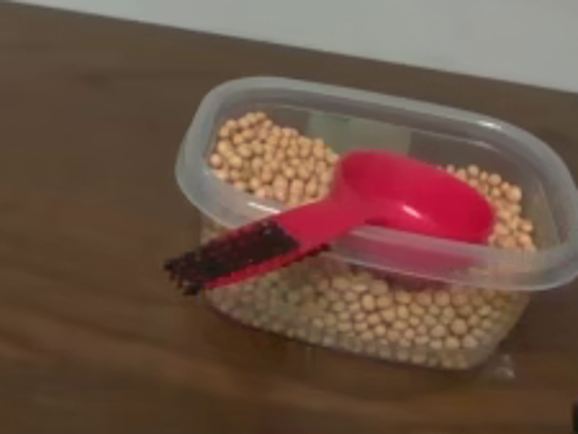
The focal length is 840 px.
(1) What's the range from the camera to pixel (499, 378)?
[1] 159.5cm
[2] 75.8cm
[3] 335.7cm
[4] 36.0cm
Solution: 4
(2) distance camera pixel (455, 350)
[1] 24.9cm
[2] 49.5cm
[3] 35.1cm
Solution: 3
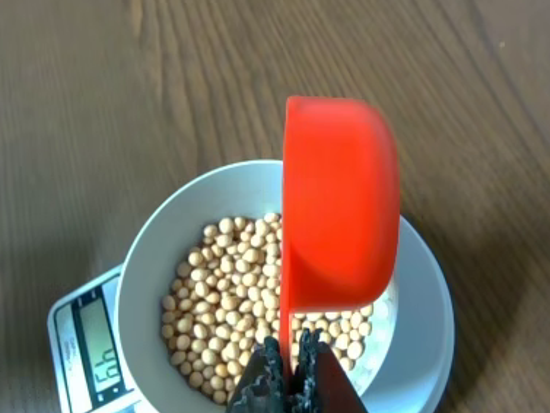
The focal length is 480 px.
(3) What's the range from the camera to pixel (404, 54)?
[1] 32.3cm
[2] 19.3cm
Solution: 1
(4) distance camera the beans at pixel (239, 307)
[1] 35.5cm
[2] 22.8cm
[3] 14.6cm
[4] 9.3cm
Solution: 2
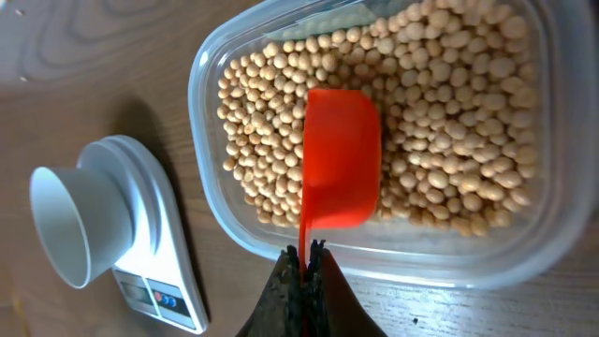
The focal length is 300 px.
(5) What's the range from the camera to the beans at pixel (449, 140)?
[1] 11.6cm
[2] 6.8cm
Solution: 1
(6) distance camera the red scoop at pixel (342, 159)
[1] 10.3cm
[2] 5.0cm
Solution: 1
